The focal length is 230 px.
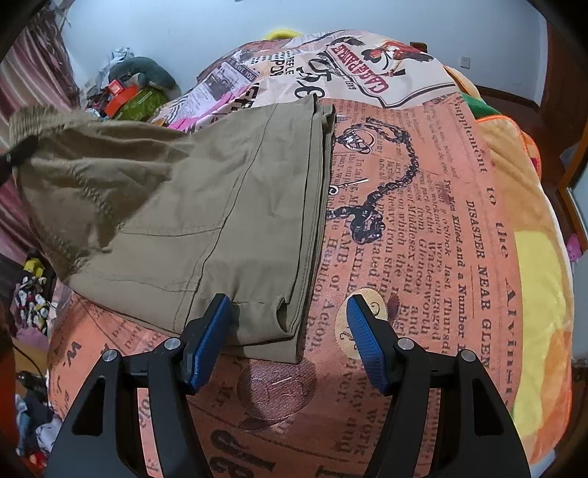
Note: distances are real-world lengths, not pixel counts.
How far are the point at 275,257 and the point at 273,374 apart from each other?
66 mm

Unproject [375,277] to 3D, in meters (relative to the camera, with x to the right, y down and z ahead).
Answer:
(0.054, 0.021, 0.131)

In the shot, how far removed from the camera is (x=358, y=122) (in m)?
0.253

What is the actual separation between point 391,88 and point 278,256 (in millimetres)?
362

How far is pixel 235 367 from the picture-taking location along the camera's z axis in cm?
10.2

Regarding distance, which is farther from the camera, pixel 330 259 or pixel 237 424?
pixel 330 259

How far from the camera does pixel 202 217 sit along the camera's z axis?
158mm

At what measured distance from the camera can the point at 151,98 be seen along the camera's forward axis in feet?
3.994

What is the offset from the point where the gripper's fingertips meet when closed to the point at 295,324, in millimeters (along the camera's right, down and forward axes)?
(3, 5, -16)

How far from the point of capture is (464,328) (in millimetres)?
107

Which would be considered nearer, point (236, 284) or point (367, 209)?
point (236, 284)

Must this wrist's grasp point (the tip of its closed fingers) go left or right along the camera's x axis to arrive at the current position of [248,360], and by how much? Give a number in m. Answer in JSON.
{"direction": "left", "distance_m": 0.021}

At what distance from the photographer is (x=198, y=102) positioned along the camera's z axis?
0.551 metres

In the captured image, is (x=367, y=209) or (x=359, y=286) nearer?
(x=359, y=286)

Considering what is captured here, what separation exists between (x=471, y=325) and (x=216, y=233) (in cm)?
18.7

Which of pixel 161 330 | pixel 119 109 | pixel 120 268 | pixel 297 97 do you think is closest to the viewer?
pixel 161 330

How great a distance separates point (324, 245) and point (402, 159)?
14.1 cm

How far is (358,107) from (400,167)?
154 mm

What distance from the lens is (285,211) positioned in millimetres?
152

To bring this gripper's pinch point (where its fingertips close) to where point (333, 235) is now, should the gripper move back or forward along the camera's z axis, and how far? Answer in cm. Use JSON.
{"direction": "forward", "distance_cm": 2.4}

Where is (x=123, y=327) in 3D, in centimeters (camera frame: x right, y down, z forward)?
(-11.3, 5.8, 11.9)

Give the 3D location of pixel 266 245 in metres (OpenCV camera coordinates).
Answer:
(-0.013, 0.001, 0.138)

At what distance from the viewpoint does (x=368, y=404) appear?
8.6 cm

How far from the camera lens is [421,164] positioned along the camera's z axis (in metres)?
0.197

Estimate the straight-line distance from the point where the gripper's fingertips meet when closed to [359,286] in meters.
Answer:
0.044

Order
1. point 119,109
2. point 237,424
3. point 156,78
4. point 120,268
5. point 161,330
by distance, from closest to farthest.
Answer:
point 237,424 < point 161,330 < point 120,268 < point 119,109 < point 156,78

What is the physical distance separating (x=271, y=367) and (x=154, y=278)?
95 mm
